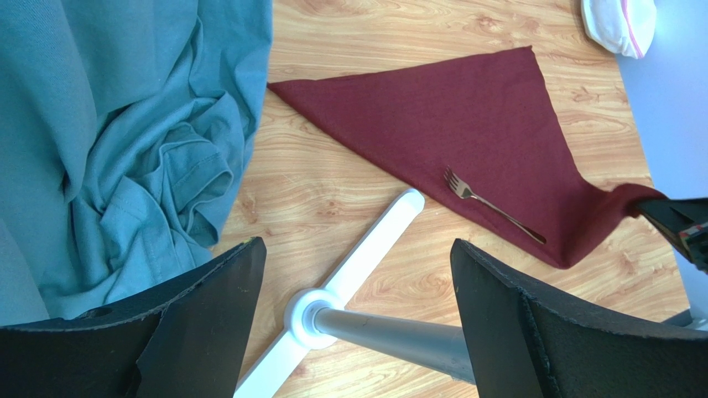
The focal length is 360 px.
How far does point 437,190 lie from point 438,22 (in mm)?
267

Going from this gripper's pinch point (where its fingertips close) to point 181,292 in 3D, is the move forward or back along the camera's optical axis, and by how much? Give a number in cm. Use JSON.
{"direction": "back", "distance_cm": 6.2}

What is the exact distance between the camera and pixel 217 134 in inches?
13.27

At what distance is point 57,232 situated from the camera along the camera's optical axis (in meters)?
0.257

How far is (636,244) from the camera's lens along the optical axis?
0.645 metres

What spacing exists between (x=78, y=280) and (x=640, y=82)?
965mm

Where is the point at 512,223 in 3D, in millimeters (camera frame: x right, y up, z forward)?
(225, -31, 524)

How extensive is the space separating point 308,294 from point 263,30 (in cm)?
26.1

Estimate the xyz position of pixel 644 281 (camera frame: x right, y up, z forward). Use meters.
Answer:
(0.509, -0.140, 0.634)

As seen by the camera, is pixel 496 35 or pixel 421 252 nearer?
pixel 421 252

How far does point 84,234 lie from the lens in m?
0.279

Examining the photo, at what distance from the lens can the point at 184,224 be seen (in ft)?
1.055

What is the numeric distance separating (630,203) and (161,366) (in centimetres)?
55.3

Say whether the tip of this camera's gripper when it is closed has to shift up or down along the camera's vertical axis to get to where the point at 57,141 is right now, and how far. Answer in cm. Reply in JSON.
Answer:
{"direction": "up", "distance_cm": 5.4}

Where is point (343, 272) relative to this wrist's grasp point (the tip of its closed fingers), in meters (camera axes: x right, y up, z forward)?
(-0.016, -0.055, 0.231)

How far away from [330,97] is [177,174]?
0.650ft

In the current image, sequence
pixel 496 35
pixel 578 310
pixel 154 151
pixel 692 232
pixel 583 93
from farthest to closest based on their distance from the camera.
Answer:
pixel 583 93 → pixel 496 35 → pixel 692 232 → pixel 154 151 → pixel 578 310

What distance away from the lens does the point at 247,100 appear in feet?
1.184

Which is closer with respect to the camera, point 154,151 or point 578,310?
point 578,310

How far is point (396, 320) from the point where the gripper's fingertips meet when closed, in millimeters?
96

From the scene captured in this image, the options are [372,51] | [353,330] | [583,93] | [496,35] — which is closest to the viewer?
[353,330]

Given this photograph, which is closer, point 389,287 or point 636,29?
point 389,287

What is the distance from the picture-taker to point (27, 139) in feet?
0.643

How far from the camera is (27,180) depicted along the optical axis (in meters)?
0.207

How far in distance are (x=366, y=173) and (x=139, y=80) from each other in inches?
9.81

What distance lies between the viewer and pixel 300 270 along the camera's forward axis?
0.382 meters

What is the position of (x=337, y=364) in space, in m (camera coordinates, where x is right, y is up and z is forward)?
(-0.023, -0.171, 0.379)
